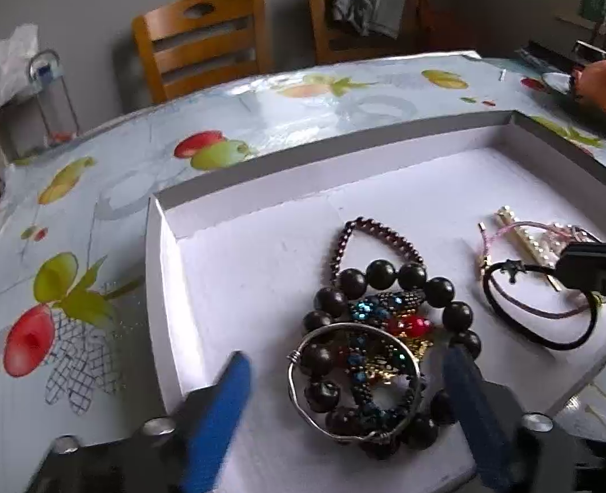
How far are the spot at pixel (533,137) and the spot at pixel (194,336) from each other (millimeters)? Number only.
294
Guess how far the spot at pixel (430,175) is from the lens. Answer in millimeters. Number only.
242
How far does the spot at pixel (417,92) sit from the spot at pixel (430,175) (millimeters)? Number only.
202
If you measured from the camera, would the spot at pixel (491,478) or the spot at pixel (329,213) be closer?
spot at pixel (491,478)
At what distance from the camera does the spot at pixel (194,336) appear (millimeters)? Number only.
161
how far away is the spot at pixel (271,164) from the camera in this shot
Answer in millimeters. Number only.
214
